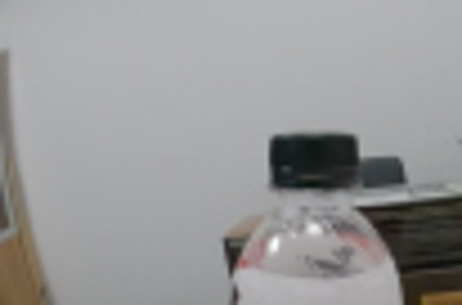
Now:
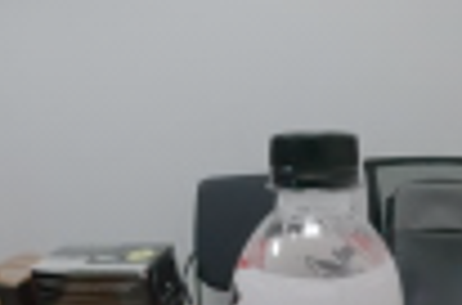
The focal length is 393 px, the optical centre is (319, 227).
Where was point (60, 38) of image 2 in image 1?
[126, 41]
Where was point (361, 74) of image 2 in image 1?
[437, 62]
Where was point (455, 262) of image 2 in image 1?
out of view
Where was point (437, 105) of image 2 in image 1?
out of view
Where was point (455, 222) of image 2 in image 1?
out of view
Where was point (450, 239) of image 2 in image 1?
out of view
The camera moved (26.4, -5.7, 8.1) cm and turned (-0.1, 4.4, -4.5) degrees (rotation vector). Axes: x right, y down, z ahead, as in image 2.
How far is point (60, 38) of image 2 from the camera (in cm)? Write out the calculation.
Same point in image 1: (126, 41)
Lens distortion: too large to triangulate
Depth: about 134.3 cm
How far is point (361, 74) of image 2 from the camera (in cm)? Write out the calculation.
Same point in image 1: (437, 62)
Lens distortion: too large to triangulate
Depth: about 140.8 cm
